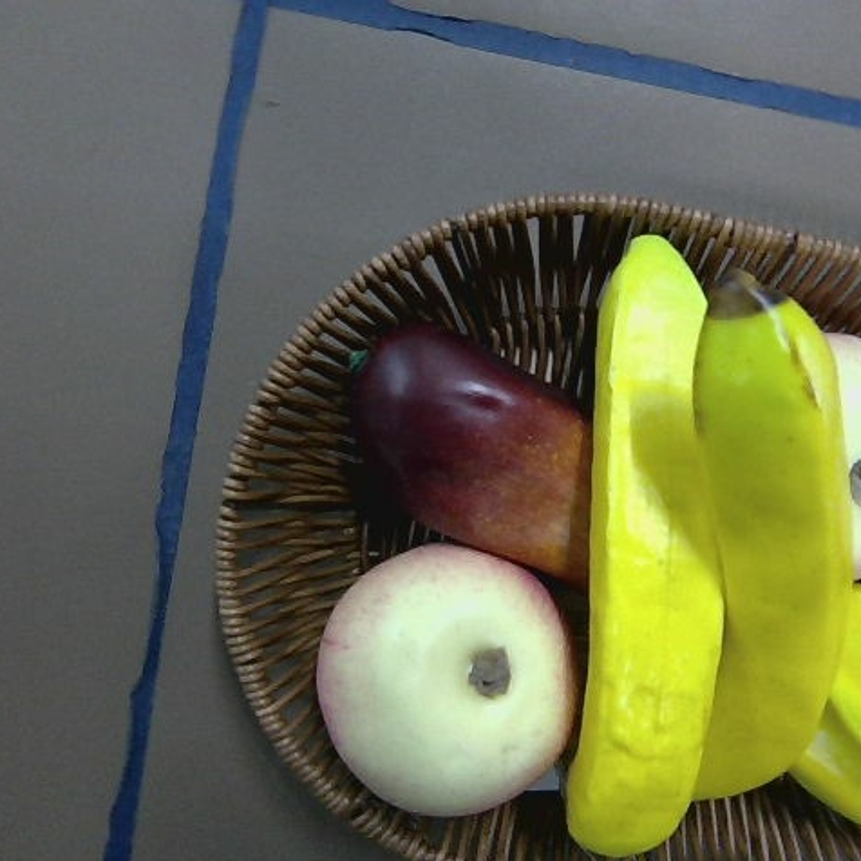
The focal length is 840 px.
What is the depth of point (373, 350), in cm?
25.8
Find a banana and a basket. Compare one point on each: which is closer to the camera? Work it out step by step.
Banana: at (766, 397), depth ≈ 19.1 cm
Basket: at (512, 272), depth ≈ 27.7 cm
Compare the depths: 19.1 < 27.7
Closer to the camera: banana
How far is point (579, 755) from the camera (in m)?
0.230
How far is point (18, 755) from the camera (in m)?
0.308
